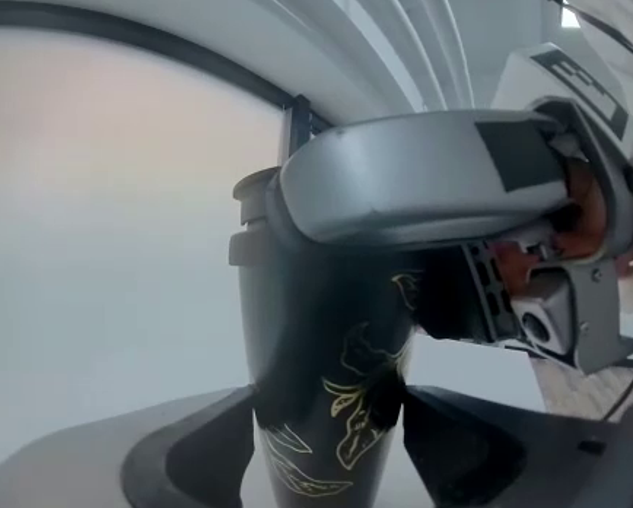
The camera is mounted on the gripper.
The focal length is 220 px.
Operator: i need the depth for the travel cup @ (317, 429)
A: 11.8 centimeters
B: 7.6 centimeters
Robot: B
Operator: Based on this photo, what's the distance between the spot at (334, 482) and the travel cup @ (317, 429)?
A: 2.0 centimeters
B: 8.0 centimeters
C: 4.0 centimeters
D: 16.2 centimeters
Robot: C
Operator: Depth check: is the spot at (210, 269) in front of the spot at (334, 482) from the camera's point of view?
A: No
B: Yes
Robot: A
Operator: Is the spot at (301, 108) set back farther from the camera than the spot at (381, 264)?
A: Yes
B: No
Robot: A
